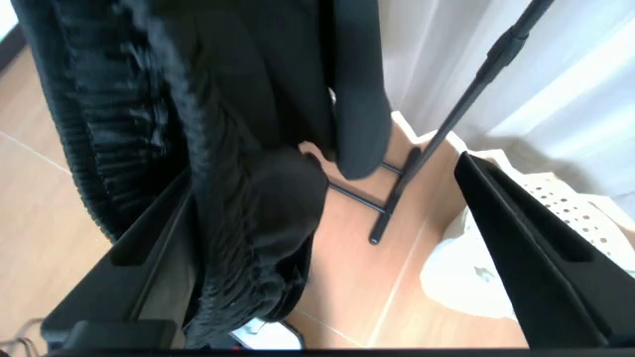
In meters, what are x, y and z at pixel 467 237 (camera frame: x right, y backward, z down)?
(0.385, -0.822, 0.149)

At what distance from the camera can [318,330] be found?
1.107 metres

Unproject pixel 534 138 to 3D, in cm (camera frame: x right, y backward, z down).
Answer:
(69.3, -102.5, -13.0)

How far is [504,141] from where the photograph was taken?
1106 mm

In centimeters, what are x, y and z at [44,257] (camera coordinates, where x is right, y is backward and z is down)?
(-102.6, -120.8, 29.5)

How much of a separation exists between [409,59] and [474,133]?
381mm

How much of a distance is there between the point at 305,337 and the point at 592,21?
1.127m

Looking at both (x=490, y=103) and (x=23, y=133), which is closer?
(x=490, y=103)

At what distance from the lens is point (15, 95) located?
4.666ft

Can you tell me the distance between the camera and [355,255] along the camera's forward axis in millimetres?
1177

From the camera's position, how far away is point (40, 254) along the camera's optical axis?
1.210 meters

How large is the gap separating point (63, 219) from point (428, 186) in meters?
1.421

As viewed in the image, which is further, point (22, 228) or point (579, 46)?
point (22, 228)

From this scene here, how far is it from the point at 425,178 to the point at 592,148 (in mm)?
504

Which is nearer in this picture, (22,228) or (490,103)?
(490,103)

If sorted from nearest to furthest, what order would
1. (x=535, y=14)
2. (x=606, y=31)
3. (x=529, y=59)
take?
(x=535, y=14) → (x=606, y=31) → (x=529, y=59)

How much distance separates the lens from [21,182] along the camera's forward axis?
1.298m

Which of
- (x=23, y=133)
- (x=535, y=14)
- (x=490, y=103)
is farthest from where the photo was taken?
(x=23, y=133)

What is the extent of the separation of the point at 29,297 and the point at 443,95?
5.267 ft

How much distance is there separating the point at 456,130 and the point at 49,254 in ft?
5.275

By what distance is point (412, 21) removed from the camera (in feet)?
2.752

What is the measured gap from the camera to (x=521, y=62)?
814mm

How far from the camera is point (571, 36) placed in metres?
0.671
